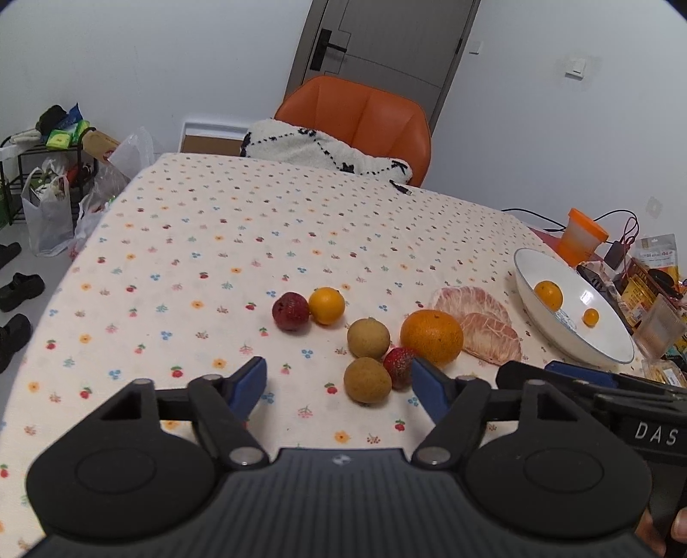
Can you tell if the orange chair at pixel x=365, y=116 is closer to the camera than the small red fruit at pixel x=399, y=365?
No

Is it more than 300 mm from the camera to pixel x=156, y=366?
No

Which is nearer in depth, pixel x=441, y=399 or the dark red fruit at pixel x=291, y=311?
Should be pixel x=441, y=399.

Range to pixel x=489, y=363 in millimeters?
Around 236 mm.

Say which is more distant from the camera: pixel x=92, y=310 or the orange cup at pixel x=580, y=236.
It's the orange cup at pixel x=580, y=236.

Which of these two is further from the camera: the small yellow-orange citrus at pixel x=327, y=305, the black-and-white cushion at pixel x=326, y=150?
The black-and-white cushion is more distant.

